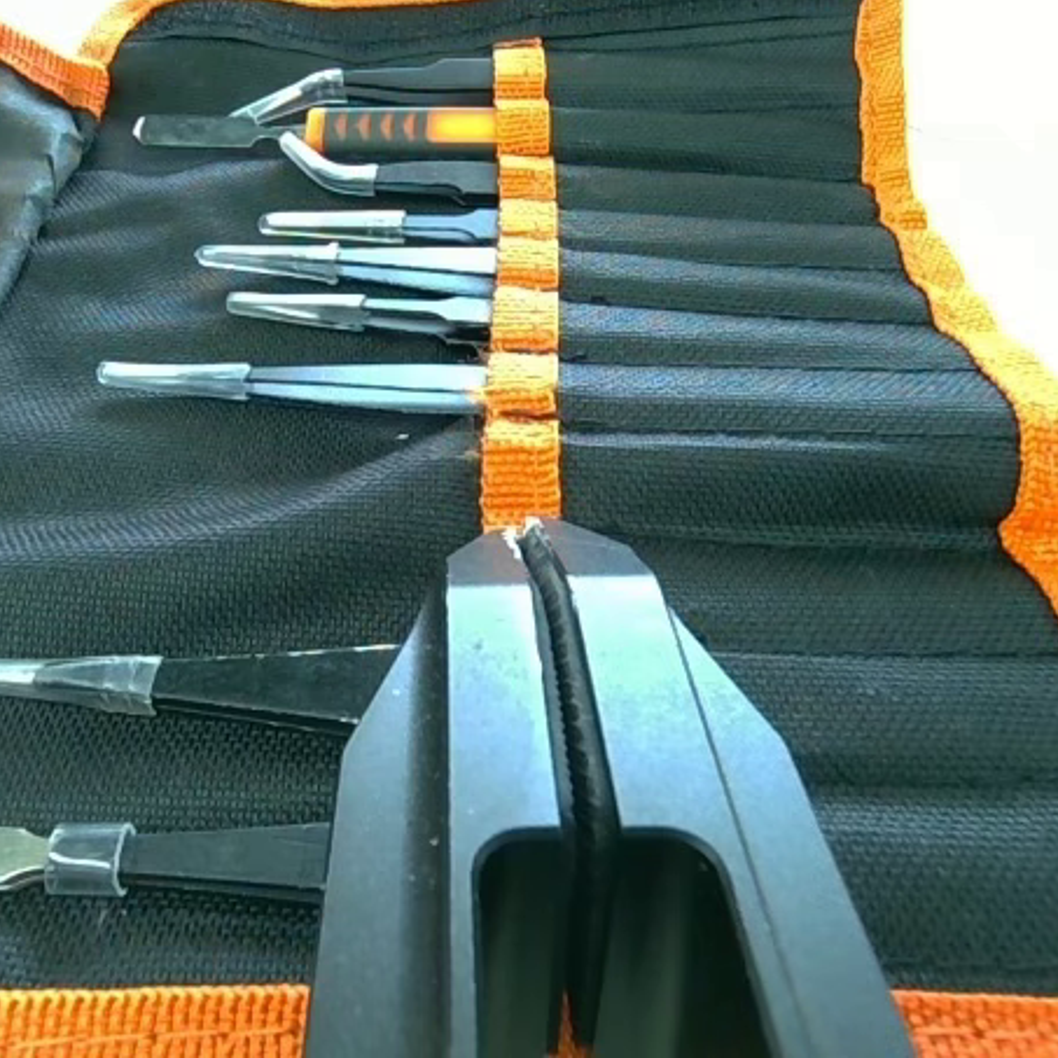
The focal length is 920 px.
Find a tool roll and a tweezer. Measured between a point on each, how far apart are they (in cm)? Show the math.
Tool roll: pixel (755, 381), depth ≈ 13.1 cm
Tweezer: pixel (433, 391), depth ≈ 13.8 cm
Difference in the image plane ≈ 4.6 cm
Depth difference = 13.8 - 13.1 = 0.7 cm
Straight-line distance = √(difference in the image plane² + depth difference²) = √(4.6² + 0.7²) = 4.7 cm
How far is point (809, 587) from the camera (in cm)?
11.6
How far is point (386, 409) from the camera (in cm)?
14.0
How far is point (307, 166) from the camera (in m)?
0.179
